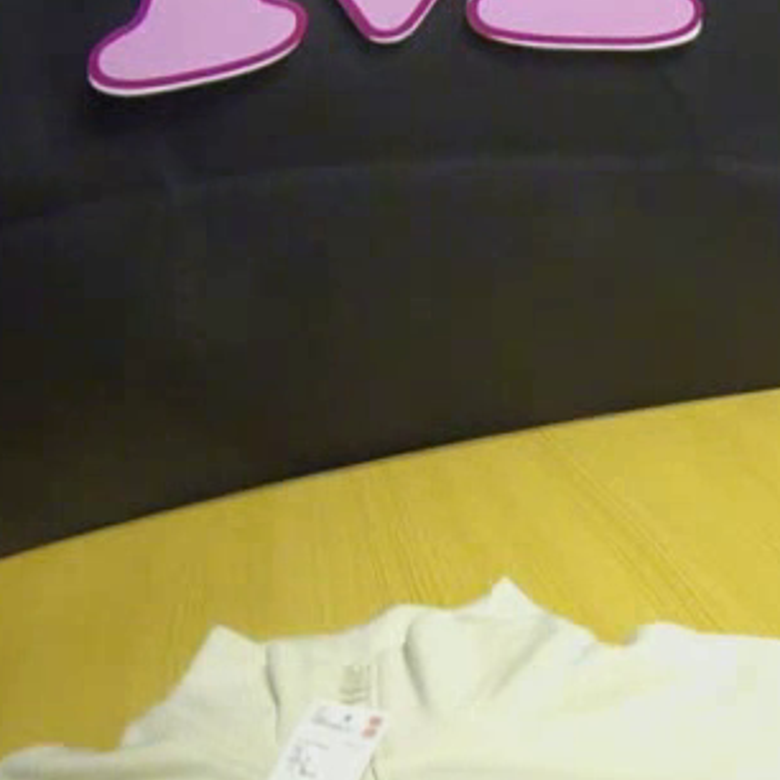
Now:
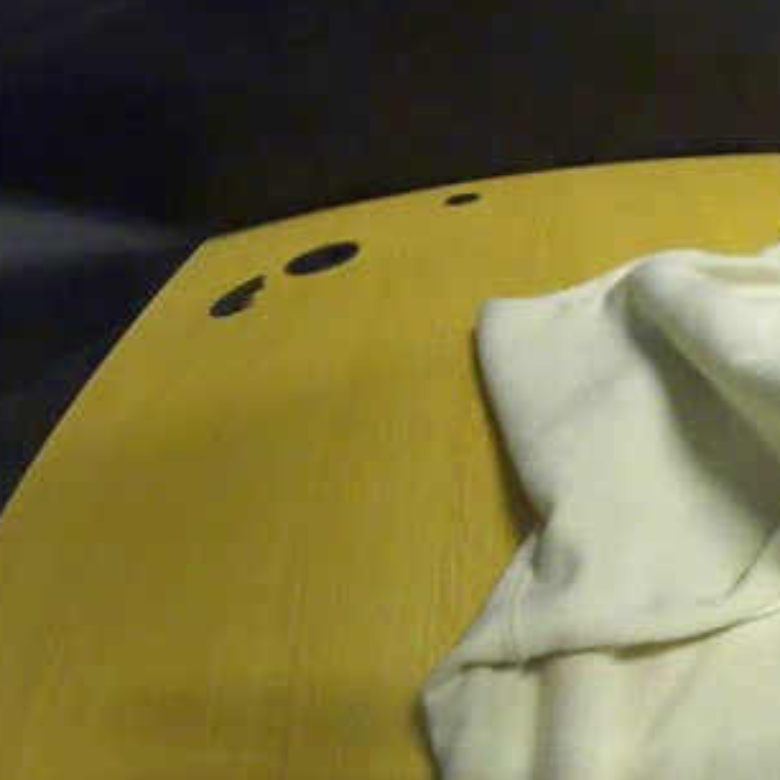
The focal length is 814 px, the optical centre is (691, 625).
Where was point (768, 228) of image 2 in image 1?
[184, 637]
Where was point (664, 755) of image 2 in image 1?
out of view
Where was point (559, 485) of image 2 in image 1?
out of view
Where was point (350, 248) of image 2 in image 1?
out of view
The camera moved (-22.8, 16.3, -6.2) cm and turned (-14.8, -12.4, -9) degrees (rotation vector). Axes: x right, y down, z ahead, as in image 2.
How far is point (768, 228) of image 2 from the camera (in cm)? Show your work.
Match in image 1: (184, 637)
Lens distortion: too large to triangulate
Depth by eye ≈ 47.5 cm
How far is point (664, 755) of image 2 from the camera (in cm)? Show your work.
Match in image 1: out of view, so can't triangulate
Depth by eye ≈ 21.3 cm
